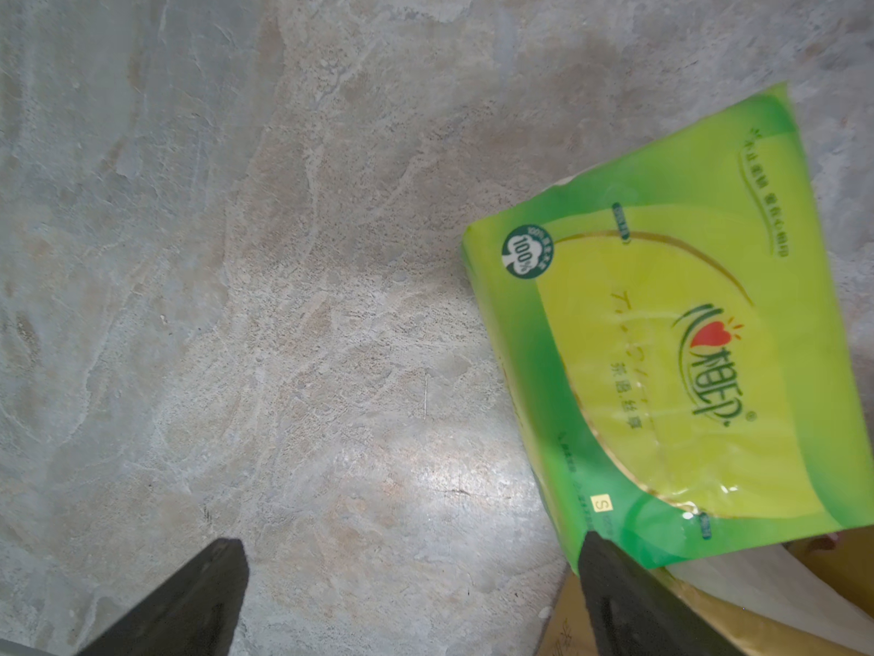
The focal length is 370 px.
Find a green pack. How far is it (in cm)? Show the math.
Position in the image: (653, 283)
Edges: (622, 157), (714, 554)
Size in the image = √((714 - 622)² + (554 - 157)²) = 408 px
True size ≈ 12.4 cm
Distance from the camera = focal length × true size / size in the image = 370 × 12.4 / 408 = 11.2 cm
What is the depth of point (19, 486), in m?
0.24
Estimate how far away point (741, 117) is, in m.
0.10
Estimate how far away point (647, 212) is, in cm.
10.8
